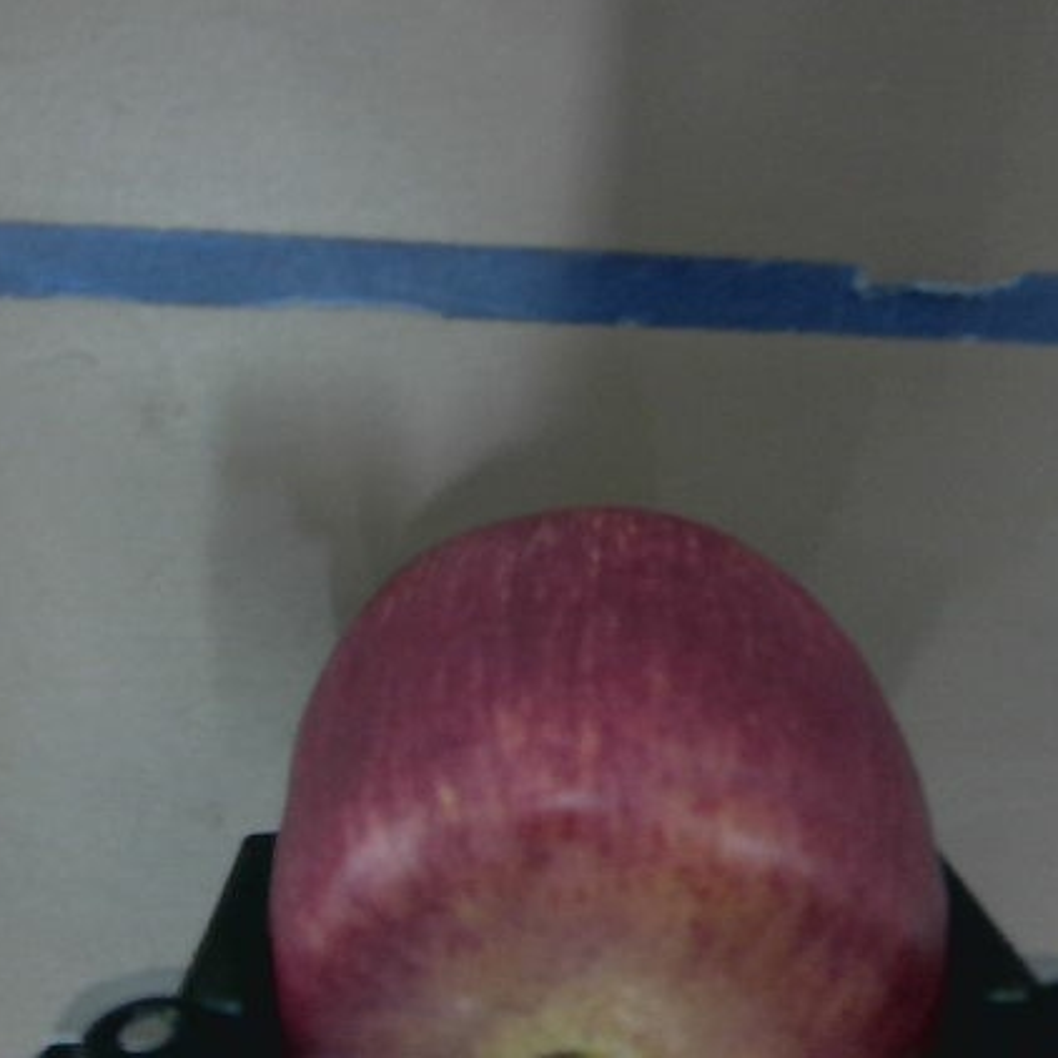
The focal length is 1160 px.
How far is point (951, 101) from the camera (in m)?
0.150
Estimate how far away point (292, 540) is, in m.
0.167
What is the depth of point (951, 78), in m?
0.149
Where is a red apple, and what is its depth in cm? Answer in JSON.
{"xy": [607, 818], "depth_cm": 11.1}
